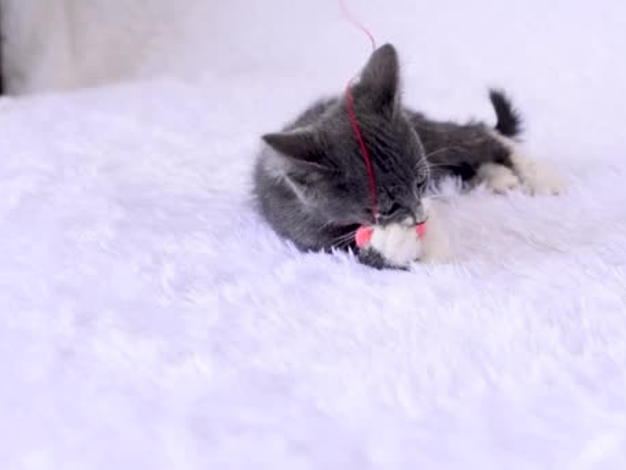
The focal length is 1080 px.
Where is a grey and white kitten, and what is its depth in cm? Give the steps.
Location: (400, 160)
Endpoints: (254, 190), (515, 143)
Apparent size = √((515 - 254)² + (190 - 143)²) = 265 px
True size ≈ 17.0 cm
Distance from the camera = focal length × true size / apparent size = 1080 × 17.0 / 265 = 69.3 cm
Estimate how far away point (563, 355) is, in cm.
58.1
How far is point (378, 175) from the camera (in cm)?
66.6
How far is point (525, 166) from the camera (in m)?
0.855
